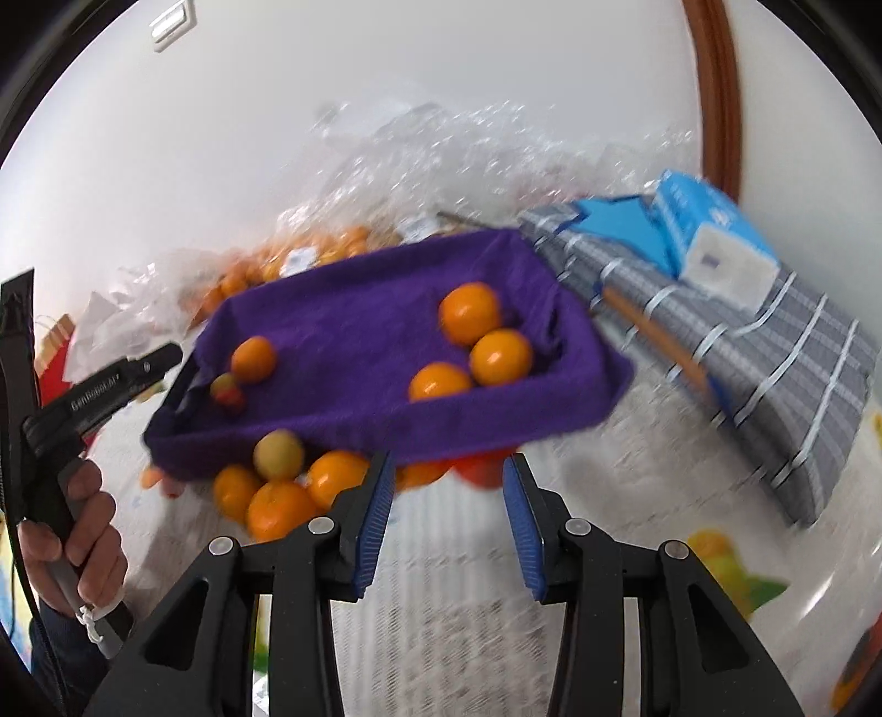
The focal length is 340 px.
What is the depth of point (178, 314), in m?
0.339
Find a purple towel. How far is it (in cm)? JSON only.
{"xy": [350, 330], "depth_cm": 28.1}
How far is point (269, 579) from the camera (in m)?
0.063
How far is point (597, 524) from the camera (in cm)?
13.9
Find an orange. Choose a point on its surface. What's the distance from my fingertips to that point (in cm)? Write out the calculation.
Where the fingertips would meet: at (449, 468), depth ≈ 12.9 cm
Orange: at (469, 312), depth ≈ 21.2 cm
Forward = object depth − fingertip depth = 21.2 − 12.9 = 8.3 cm
Right of the fingertips ≈ 1.3 cm
Down from the fingertips ≈ -7.6 cm
Distance = √(forward² + right² + down²) = √(8.3² + 1.3² + (-7.6)²) = 11.3 cm
